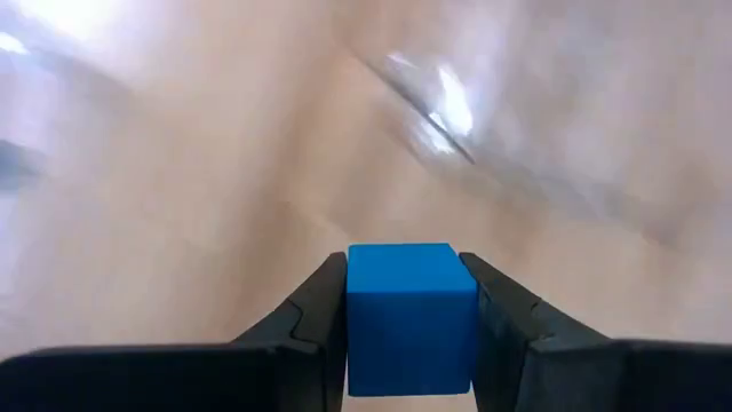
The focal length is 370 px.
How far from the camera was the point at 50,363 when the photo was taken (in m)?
0.034

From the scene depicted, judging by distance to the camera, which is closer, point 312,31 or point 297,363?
point 297,363

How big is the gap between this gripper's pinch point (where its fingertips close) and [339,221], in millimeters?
142

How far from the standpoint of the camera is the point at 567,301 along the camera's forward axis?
0.239 meters

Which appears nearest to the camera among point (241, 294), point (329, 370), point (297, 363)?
point (297, 363)

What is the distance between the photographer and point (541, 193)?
0.810 feet

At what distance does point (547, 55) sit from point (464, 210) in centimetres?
12.5

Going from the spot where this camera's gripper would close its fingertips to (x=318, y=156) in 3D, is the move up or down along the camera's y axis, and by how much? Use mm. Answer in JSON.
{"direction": "up", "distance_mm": 55}

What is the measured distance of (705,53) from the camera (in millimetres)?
254

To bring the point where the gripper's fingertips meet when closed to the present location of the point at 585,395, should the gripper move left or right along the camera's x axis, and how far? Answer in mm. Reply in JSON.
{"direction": "right", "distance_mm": 19}

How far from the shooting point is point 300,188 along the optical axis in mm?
251

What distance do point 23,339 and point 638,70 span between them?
456 mm

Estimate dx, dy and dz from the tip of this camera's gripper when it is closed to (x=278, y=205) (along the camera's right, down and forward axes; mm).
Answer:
(-71, -22, 140)

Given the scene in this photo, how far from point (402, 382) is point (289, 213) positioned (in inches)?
7.09

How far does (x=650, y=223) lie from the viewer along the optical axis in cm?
24.3

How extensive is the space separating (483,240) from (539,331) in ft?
0.615

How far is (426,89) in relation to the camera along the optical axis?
257mm

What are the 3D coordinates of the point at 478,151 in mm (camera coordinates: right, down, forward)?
(75, -39, 251)

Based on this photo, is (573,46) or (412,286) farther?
(573,46)

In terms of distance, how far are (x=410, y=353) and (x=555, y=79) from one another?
0.244 meters

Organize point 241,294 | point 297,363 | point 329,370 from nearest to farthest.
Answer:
point 297,363 → point 329,370 → point 241,294

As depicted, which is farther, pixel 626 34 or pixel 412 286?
pixel 626 34

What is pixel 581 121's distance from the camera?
25.2 cm

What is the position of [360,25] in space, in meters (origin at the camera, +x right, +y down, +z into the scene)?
(-0.006, -0.130, 0.263)

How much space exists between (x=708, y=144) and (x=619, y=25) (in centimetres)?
10.1

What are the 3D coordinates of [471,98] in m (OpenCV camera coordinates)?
(0.071, -0.076, 0.255)

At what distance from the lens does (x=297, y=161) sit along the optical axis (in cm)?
25.3
